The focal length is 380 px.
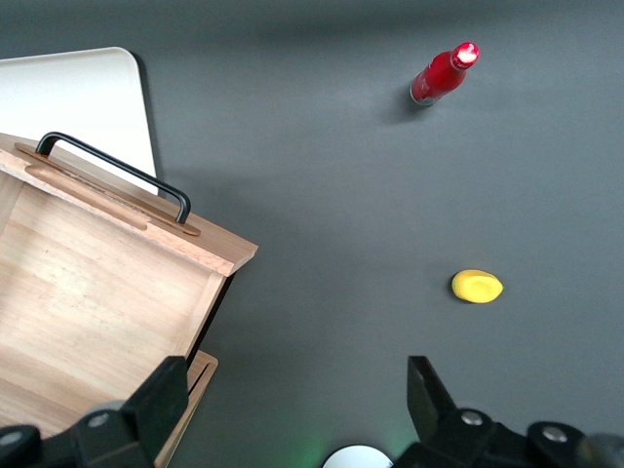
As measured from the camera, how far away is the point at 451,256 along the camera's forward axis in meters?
0.673

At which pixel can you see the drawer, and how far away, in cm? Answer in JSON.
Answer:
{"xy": [87, 282], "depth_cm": 46.1}

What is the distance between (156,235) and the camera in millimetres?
357

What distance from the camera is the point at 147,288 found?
1.513 ft

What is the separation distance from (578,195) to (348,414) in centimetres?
58.2

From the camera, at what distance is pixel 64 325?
0.466 m

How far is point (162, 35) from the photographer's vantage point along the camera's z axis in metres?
0.619

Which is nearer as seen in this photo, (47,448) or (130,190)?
(47,448)

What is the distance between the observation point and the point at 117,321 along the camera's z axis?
466mm

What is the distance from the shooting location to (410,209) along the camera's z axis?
2.169 feet

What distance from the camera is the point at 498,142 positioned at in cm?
64.6

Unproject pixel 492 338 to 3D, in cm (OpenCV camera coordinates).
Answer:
(32.8, 19.5, 69.6)

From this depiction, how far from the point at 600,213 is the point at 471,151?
0.854 feet

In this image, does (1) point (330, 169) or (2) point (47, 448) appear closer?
(2) point (47, 448)

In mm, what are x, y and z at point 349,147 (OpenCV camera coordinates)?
(56, -149, 646)

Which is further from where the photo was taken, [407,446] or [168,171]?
[407,446]

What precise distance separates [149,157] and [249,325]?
344 mm

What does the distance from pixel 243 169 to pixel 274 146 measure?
0.066m
